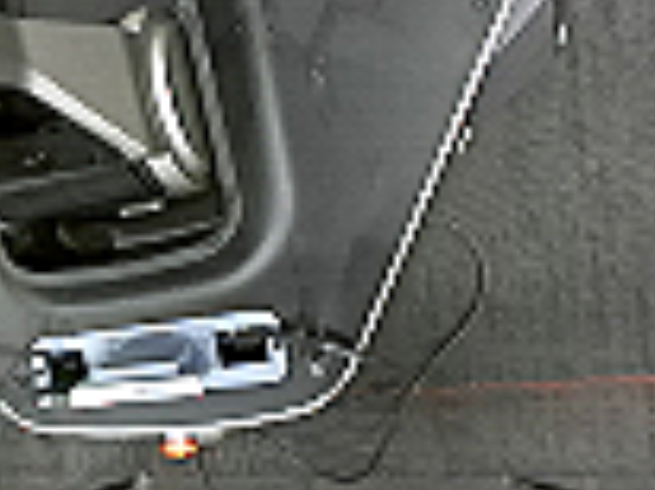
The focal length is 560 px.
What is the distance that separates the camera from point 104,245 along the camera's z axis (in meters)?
0.461

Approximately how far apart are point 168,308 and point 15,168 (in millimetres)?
164

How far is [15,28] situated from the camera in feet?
0.948

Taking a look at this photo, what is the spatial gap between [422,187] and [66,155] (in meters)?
0.232

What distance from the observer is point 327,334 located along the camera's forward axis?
406mm

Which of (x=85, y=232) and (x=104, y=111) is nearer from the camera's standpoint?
(x=104, y=111)

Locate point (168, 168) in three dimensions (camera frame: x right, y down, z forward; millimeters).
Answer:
(-104, -50, 354)

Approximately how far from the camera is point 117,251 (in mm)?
447

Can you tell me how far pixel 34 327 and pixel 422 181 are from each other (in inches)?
13.42

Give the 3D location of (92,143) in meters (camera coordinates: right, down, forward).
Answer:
(-0.146, -0.064, 0.328)

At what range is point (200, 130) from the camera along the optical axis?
370 mm

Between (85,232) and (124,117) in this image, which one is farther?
(85,232)

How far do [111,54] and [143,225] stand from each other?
161mm

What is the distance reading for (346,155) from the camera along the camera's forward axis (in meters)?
0.391

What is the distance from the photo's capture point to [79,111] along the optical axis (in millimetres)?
313

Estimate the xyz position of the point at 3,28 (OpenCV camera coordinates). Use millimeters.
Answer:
(-179, -120, 282)

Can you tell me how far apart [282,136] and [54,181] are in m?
0.163

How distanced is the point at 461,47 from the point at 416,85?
0.035 metres

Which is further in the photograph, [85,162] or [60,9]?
[60,9]

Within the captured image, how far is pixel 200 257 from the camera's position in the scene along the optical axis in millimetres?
387

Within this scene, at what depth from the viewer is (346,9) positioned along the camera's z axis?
0.382m
